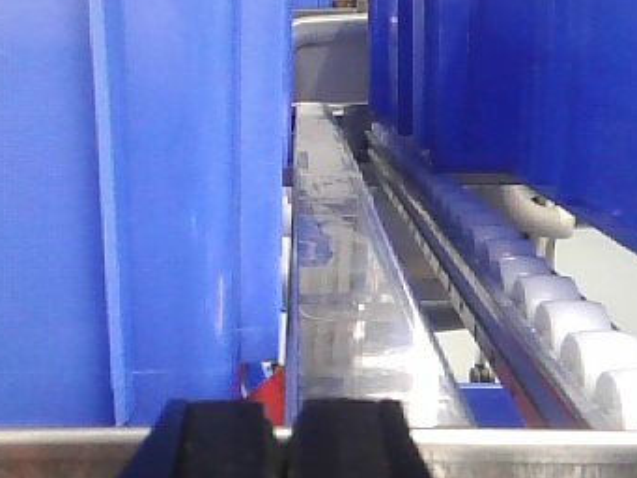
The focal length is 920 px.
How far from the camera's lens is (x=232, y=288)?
0.234m

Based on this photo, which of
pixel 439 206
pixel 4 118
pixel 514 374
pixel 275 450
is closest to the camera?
pixel 275 450

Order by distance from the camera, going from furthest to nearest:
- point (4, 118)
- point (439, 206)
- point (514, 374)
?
point (439, 206)
point (514, 374)
point (4, 118)

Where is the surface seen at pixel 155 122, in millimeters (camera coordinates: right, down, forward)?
(-37, -26, 206)

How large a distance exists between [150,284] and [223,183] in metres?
0.030

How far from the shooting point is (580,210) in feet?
1.631

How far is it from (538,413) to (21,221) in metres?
0.214

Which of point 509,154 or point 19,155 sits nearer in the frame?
point 19,155

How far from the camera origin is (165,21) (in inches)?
7.90

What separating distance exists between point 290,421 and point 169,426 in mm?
148

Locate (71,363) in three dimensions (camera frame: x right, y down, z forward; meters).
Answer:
(-0.061, 0.031, 0.226)

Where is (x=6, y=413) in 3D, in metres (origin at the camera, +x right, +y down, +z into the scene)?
(-0.077, 0.043, 0.227)

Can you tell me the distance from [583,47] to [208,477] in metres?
0.442

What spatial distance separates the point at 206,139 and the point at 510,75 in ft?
1.578

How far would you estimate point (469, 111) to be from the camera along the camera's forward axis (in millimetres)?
663

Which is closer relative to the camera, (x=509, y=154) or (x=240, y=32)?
(x=240, y=32)

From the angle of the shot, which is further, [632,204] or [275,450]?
[632,204]

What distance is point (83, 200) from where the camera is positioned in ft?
0.681

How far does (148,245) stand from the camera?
0.708ft

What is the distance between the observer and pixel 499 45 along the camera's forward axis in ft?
2.137

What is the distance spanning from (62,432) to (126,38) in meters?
0.089

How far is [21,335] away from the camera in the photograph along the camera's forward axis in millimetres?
224

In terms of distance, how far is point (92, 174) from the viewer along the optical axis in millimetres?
204
